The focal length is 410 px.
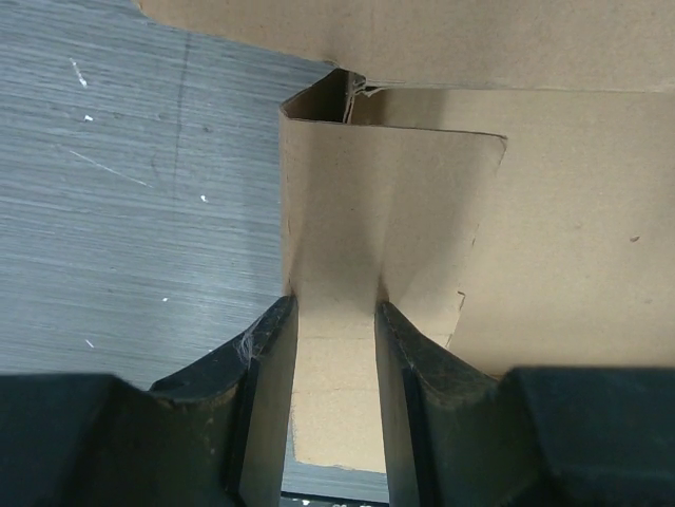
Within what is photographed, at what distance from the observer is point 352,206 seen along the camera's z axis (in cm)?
12.9

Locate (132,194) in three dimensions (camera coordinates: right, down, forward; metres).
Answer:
(-0.096, -0.028, 0.192)

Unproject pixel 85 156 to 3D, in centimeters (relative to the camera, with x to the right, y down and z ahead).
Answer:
(-11.1, -4.4, 18.1)

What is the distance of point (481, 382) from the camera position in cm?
7.4

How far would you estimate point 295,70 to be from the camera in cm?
15.7

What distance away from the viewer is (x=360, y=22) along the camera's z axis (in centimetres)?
9.9

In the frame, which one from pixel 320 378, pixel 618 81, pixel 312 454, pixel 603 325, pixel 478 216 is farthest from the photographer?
pixel 603 325

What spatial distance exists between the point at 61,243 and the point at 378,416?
0.179 metres

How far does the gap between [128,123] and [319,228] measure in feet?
0.332

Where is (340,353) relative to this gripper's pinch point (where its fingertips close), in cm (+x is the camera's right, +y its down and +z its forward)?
(0.3, 2.1, 1.3)

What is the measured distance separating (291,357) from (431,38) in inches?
4.07

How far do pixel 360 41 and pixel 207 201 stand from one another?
116 mm

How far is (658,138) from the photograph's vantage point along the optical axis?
0.545 feet

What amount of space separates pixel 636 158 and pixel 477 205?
0.094 m

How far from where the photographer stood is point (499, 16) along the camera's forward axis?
0.097 m

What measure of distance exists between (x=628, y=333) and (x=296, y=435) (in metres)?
0.190

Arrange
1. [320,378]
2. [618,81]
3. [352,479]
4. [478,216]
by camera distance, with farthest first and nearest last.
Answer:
[352,479], [320,378], [478,216], [618,81]

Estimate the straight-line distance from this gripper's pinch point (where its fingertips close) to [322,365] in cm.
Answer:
3.3

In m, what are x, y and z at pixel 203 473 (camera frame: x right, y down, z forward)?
(-0.020, 0.032, 0.060)

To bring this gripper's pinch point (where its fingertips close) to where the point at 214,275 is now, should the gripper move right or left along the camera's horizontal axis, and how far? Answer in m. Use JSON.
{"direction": "left", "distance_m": 0.063}

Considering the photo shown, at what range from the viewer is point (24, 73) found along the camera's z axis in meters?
0.161

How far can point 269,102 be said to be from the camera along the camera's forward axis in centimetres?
16.5

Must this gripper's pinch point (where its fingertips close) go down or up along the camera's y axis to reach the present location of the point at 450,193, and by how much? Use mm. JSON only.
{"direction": "up", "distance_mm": 36}

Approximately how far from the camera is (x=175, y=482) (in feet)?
0.172

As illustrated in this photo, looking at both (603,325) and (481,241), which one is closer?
(481,241)

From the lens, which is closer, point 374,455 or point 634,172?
point 634,172

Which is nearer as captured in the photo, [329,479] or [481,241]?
[481,241]
